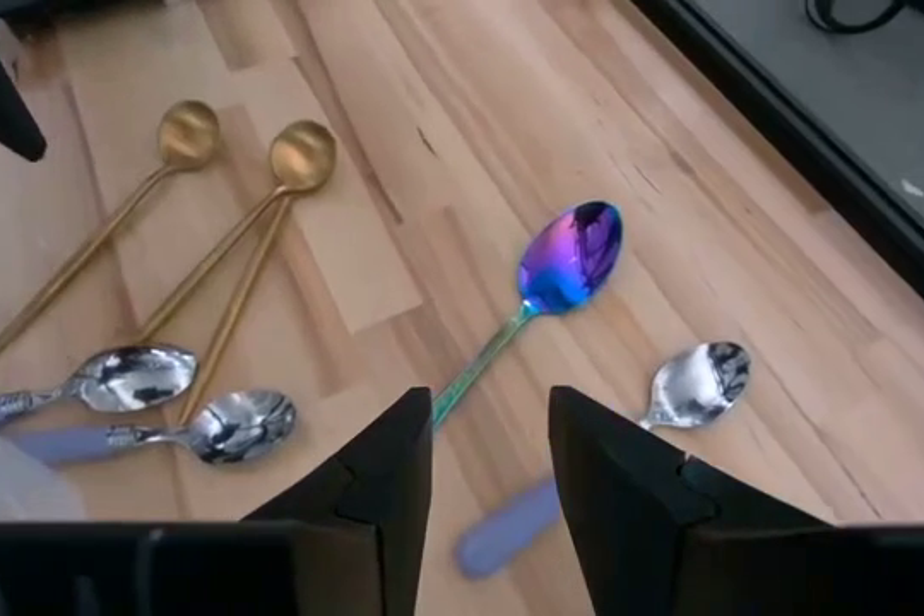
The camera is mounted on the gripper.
(1) Someone behind the camera has a finger on the gold spoon at (189,137). Should I tell them to slide it left or right to reach the silver spoon at (698,384)?
Solution: Right
(2) Relative to the silver spoon at (698,384), is steering to the left a move toward or away from it?
Solution: Away from
(3) If this image were projected onto a thin screen and watched from behind the screen, would the gold spoon at (189,137) appear to the right or left of the iridescent spoon at (565,266)?
Solution: Right
